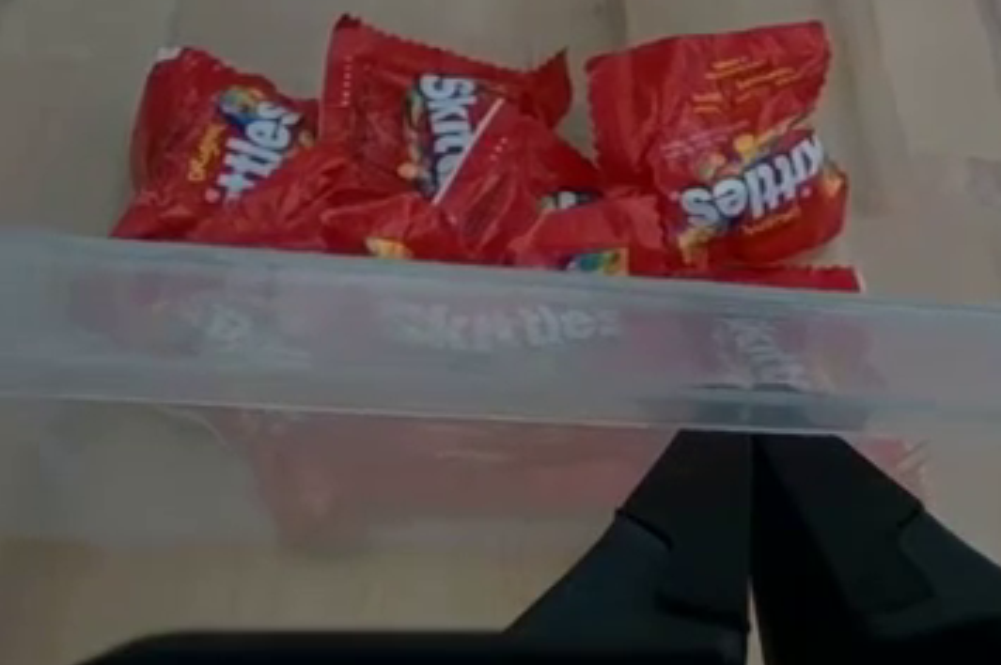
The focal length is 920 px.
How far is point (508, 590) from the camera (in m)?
0.208
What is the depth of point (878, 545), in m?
0.068
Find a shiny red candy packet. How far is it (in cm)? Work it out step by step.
Position in the image: (703, 100)
Opposite edges: (706, 36), (734, 263)
Size in the image = √((734 - 706)² + (263 - 36)²) = 229 px
Actual size ≈ 6.0 cm
Depth = focal length · actual size / size in the image = 920 · 6.0 / 229 = 24.1 cm
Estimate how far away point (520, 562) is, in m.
0.212
